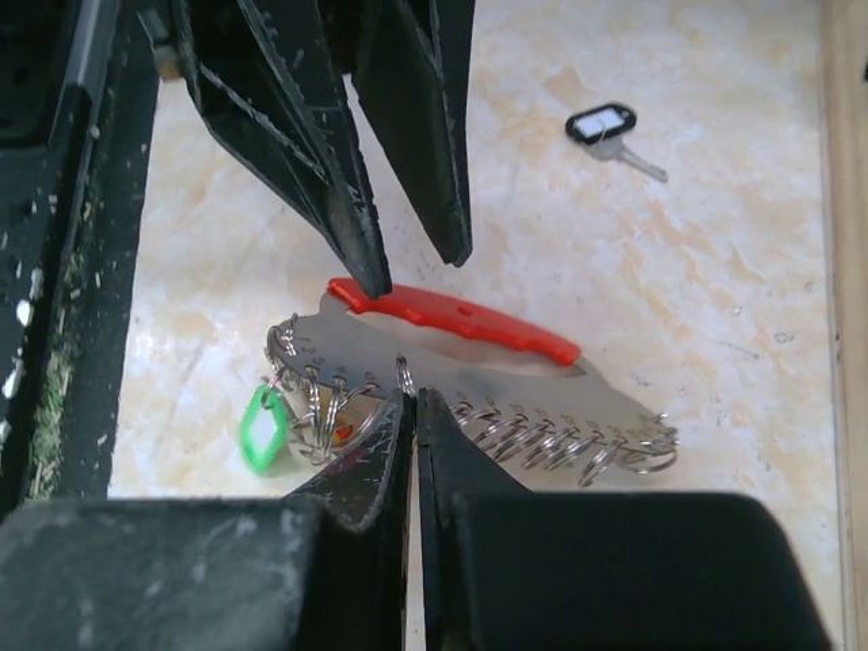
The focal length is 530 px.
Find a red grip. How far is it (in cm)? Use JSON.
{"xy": [453, 315], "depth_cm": 22.2}
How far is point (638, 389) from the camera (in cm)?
24.2
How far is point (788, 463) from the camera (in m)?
0.233
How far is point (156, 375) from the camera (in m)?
0.230
